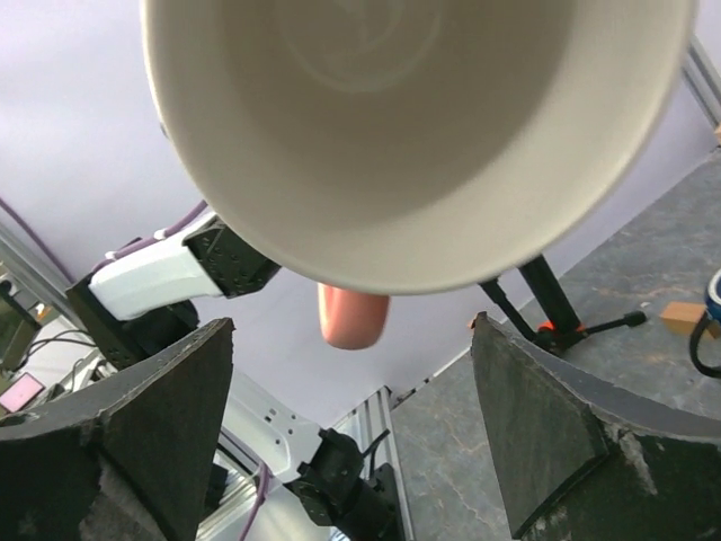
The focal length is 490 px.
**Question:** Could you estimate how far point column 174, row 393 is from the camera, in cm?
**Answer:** about 9.9 centimeters

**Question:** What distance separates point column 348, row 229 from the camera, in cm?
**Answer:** about 10.0 centimeters

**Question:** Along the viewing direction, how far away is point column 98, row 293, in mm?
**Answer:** about 471 millimeters

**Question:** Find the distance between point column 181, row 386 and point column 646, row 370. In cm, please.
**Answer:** about 54.0 centimeters

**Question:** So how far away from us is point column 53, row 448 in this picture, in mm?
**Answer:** about 60 millimeters

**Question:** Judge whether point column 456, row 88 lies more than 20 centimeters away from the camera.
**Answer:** no

